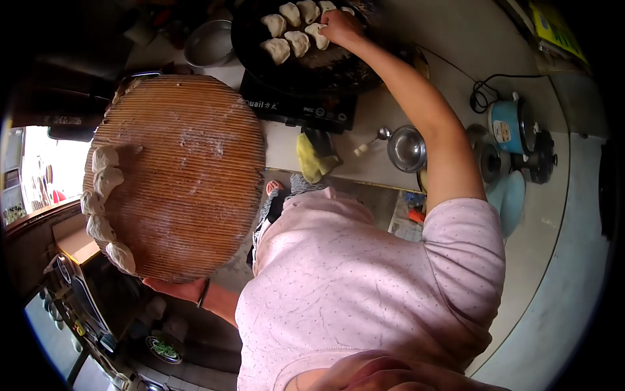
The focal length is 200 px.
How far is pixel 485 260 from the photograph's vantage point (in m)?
0.12

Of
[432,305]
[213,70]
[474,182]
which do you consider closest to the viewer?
[432,305]

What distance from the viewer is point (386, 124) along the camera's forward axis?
0.56 metres

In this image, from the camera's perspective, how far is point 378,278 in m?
0.17

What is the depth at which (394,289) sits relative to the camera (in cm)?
16.2

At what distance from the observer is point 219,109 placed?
30.6 centimetres

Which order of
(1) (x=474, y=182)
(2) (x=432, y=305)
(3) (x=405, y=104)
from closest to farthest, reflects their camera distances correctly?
1. (2) (x=432, y=305)
2. (1) (x=474, y=182)
3. (3) (x=405, y=104)

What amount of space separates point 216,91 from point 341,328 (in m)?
0.40

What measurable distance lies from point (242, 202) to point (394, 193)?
4.555 feet

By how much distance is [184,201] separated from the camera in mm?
285

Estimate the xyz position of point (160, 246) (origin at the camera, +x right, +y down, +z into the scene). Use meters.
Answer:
(-0.257, 0.095, 0.263)

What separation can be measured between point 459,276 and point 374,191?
1.34 metres

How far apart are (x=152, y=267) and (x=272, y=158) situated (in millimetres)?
418

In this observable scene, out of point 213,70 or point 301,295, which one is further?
point 213,70

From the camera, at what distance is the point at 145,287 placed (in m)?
1.34

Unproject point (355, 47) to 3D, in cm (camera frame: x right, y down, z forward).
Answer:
(7.9, -25.1, 27.6)

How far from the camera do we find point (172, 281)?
0.27m

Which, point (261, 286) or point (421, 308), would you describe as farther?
point (261, 286)

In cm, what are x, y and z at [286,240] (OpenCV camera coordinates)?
(-3.9, 8.0, 32.0)

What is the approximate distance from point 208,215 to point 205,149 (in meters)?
0.11

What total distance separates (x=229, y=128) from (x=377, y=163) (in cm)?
45.1

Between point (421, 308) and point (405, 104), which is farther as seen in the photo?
point (405, 104)

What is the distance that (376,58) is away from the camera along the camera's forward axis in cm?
26.3
